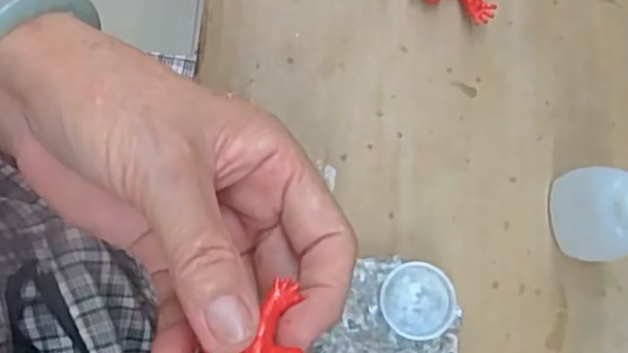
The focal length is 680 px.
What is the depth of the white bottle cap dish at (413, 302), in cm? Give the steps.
Edges: (418, 261), (418, 342)
Actual span ≈ 3.0 cm
Span in the image = 342 − 261 = 81 px
Depth = focal length × actual span / span in the image = 680 × 3.0 / 81 = 25.2 cm
